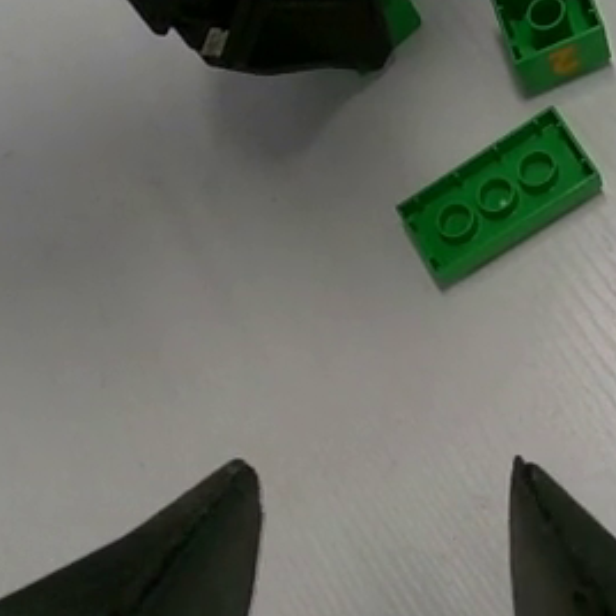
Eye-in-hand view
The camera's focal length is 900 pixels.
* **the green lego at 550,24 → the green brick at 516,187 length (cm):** 6.1
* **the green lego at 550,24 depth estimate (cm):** 31.4
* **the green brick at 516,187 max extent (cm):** 6.4
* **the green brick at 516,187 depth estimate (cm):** 30.5
